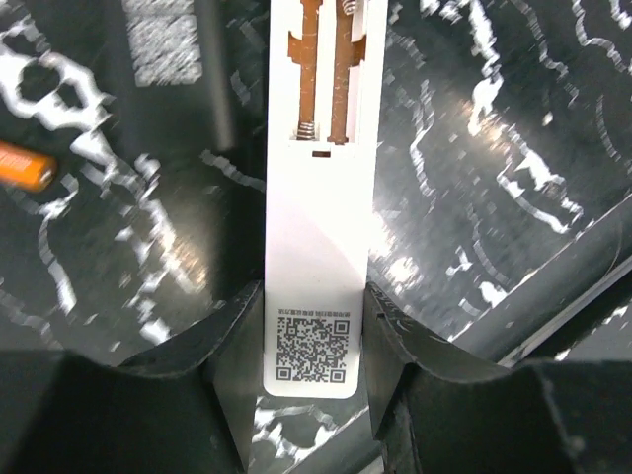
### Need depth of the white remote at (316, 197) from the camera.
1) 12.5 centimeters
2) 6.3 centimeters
1

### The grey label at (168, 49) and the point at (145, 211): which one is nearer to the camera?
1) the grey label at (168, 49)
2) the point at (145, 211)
1

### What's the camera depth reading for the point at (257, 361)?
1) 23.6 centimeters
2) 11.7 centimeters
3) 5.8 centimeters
2

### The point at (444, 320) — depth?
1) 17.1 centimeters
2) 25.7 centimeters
1

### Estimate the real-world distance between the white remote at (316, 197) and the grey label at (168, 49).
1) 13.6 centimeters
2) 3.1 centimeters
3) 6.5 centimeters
3

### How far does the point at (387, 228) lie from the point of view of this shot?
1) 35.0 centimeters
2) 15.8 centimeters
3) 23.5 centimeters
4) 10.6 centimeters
2

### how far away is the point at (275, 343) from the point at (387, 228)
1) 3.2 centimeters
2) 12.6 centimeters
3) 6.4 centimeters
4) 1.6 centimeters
3

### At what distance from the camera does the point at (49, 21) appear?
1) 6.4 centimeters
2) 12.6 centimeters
2

